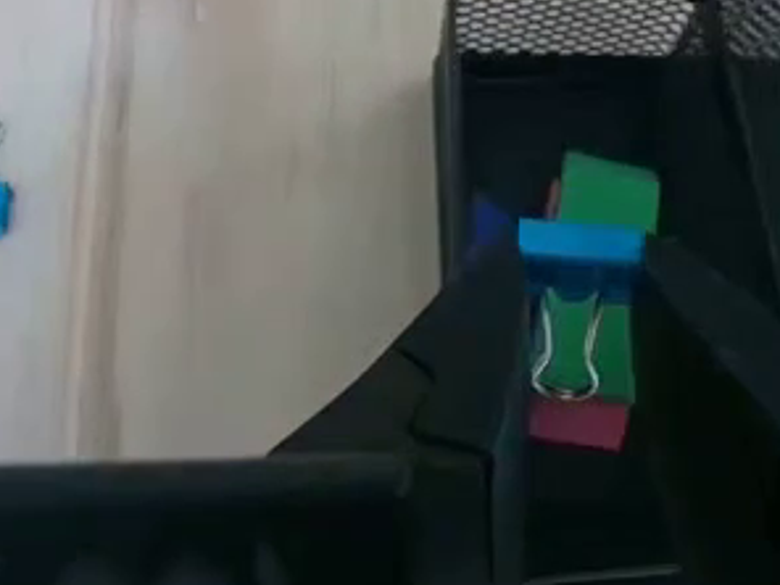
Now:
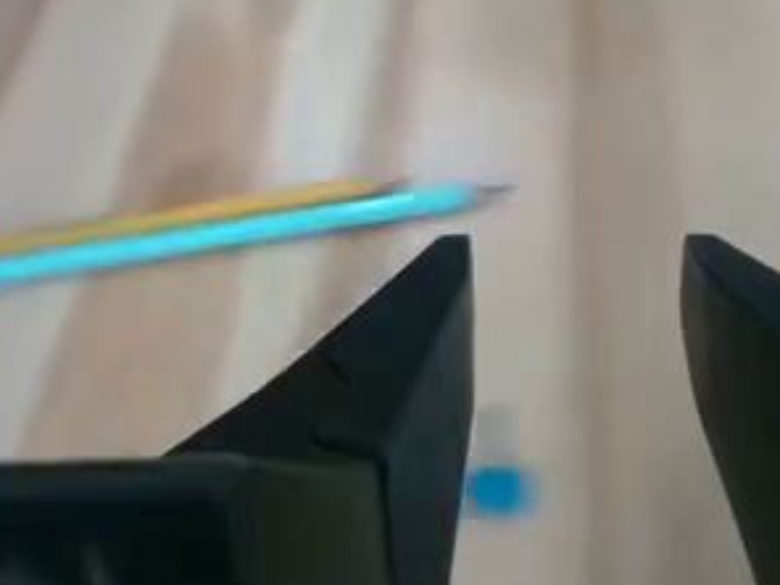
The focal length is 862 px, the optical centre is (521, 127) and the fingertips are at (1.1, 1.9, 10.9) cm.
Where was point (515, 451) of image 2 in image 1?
out of view
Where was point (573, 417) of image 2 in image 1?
[74, 127]
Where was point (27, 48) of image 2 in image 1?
out of view
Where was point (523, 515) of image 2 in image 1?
[1, 235]
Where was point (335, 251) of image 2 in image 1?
out of view
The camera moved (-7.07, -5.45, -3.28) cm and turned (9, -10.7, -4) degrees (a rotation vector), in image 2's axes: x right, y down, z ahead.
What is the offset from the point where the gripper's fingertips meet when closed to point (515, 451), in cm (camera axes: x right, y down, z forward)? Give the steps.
In image 1: out of view, so can't triangulate
Estimated depth: about 21.6 cm
Right of the camera = (x - centre x) * depth / focal length = (515 - 521) * 21.6 / 862 = -0.2 cm
Down from the camera = (y - centre y) * depth / focal length = (451 - 127) * 21.6 / 862 = 8.1 cm
From the fingertips = (right, down, depth) - fingertips = (-0.2, 8.1, 21.6) - (1.1, 1.9, 10.9) = (-1.3, 6.2, 10.7) cm
Is that point where the fingertips would close? no
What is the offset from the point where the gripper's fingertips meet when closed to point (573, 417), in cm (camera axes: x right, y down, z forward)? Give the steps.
In image 1: (74, 127)
Lens distortion: small
Without the rotation = (74, 127) rotated by (-9, 10.7, 4) degrees = (256, 235)
Shift in x = 256 - 573 = -317 px
Pixels from centre = 256 - 521 = -265 px
Depth = (focal length * move right - pixels from centre * move ahead) / shift = (862 * (-7.07) - (-265) * (-3.28)) / (-317) = (-6094.34 - 869.2) / (-317) = -6963.54 / (-317) = 22.0 cm
Right of the camera = (x - centre x) * depth / focal length = (573 - 521) * 22.0 / 862 = 1.3 cm
Down from the camera = (y - centre y) * depth / focal length = (417 - 127) * 22.0 / 862 = 7.4 cm
From the fingertips = (right, down, depth) - fingertips = (1.3, 7.4, 22.0) - (1.1, 1.9, 10.9) = (0.2, 5.5, 11.1) cm
Is that point where the fingertips would close? no
